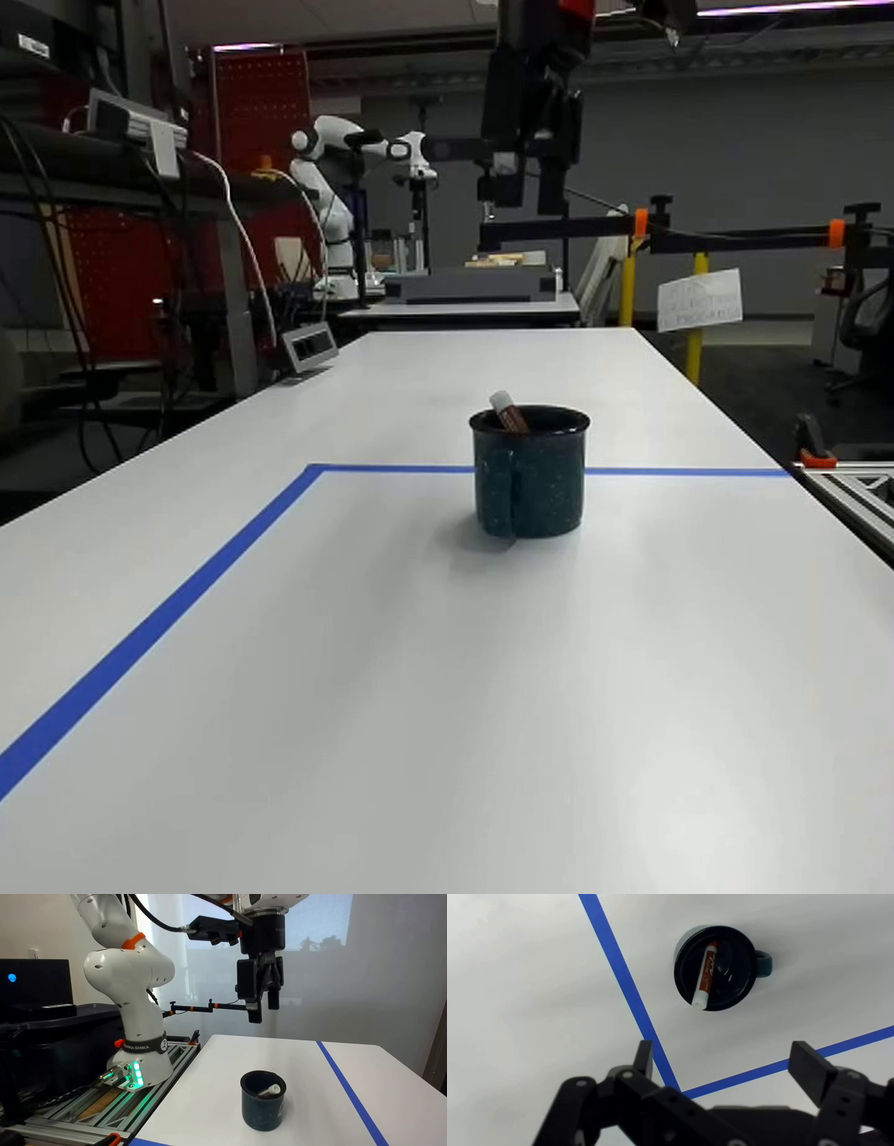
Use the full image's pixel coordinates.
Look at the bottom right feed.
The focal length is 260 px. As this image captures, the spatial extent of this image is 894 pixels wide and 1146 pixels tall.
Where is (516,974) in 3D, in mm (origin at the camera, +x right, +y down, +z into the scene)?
(-237, -72, 390)

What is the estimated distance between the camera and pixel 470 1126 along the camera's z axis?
522mm

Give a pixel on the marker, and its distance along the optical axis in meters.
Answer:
(705, 976), 0.323 meters

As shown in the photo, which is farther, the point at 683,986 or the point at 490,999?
the point at 490,999

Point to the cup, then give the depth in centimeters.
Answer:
(736, 974), 34.7 centimeters

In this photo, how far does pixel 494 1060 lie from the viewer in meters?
0.455

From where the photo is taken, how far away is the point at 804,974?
408mm

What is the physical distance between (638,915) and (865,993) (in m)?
0.388

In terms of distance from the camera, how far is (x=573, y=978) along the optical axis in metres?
0.397

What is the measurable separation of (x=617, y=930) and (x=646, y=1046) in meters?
0.272

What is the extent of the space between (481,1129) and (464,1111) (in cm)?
5.2

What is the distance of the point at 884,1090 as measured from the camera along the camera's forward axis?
11.2cm

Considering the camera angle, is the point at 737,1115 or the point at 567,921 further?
the point at 567,921

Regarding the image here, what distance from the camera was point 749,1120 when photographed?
0.294 ft

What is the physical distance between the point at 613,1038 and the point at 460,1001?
0.243 m

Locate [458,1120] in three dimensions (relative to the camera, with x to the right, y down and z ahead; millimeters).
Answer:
(-428, 198, 513)

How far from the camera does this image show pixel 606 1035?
44.3cm

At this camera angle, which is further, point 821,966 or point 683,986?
point 821,966

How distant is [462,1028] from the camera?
426mm
